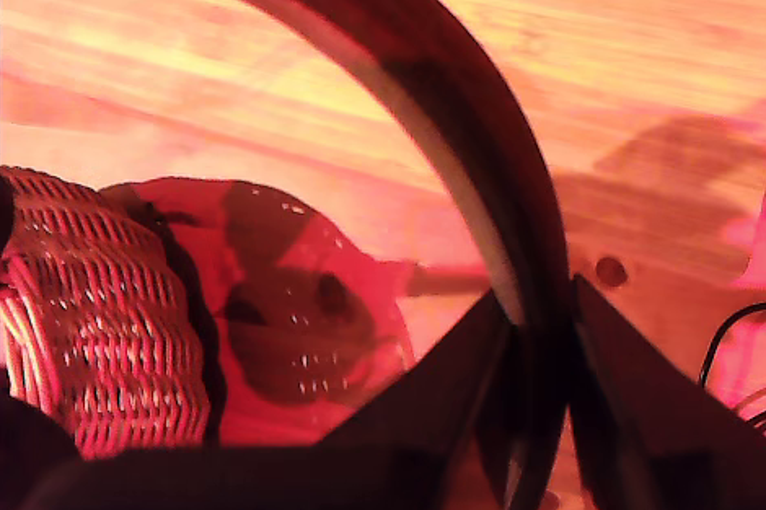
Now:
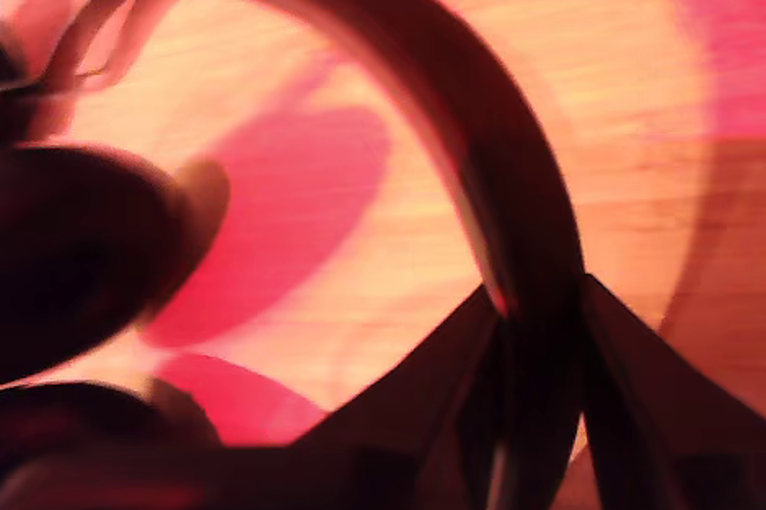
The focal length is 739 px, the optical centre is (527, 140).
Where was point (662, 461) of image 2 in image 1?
on the gripper
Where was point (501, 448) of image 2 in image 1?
on the gripper
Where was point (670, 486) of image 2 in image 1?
on the gripper
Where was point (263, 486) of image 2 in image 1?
on the gripper
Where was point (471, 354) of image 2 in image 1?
on the gripper
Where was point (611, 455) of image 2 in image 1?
on the gripper
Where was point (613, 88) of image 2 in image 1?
out of view
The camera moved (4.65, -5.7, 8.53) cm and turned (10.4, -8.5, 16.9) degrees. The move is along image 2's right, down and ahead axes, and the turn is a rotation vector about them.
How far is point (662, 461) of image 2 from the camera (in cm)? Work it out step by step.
In image 1: it moves with the camera, so can't triangulate
Estimated depth ≈ 7.8 cm
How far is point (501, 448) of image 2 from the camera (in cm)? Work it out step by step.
In image 1: it moves with the camera, so can't triangulate
Estimated depth ≈ 10.8 cm
